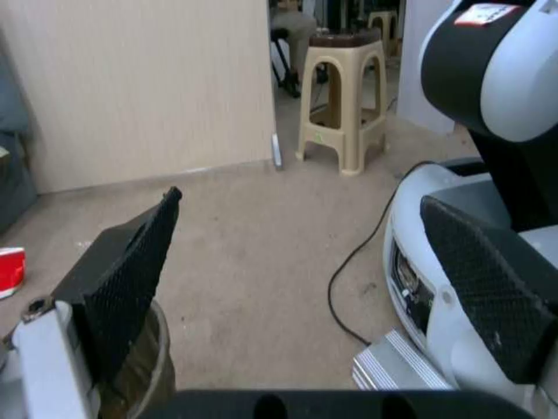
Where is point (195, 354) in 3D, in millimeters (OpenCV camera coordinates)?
(-208, 256, 681)

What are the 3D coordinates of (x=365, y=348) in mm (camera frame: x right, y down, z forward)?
(188, 234, 650)

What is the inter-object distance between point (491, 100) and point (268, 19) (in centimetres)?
106.8

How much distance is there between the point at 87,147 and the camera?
4.363 ft

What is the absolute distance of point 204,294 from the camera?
2.694ft

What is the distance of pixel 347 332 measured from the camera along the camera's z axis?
0.683m

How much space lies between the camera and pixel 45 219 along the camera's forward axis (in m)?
1.205

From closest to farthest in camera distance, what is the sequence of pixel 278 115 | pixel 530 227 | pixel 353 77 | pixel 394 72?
pixel 530 227 < pixel 353 77 < pixel 278 115 < pixel 394 72

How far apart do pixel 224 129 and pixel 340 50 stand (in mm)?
601

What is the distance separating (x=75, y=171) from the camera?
1360 millimetres

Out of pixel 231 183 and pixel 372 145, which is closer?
pixel 231 183

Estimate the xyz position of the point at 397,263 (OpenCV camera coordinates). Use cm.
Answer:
(27.1, 9.4, 67.6)

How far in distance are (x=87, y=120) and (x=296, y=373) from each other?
50.14 inches

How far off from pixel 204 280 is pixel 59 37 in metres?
1.024

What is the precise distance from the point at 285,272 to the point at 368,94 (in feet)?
3.125

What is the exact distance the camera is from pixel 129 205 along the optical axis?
1.246m

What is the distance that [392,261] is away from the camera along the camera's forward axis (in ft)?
2.308

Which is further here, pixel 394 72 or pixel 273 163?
pixel 394 72

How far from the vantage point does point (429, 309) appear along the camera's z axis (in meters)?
0.563

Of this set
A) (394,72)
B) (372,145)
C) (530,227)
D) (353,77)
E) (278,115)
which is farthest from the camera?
(394,72)

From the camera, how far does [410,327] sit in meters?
0.623

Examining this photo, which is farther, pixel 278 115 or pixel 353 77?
pixel 278 115

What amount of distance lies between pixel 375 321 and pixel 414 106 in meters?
1.326
